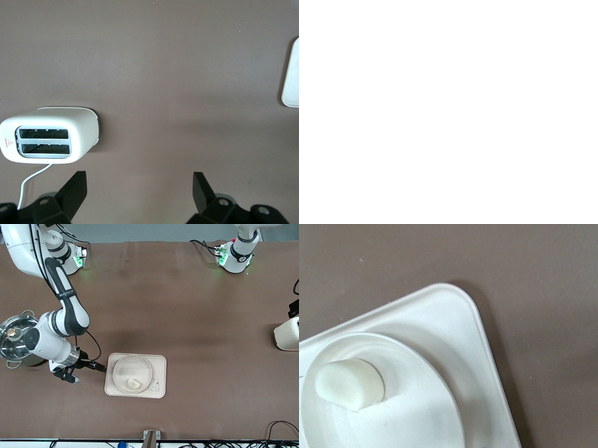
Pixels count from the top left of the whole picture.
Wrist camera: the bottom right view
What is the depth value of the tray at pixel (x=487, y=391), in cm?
27.3cm
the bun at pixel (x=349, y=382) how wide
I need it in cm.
6.5cm
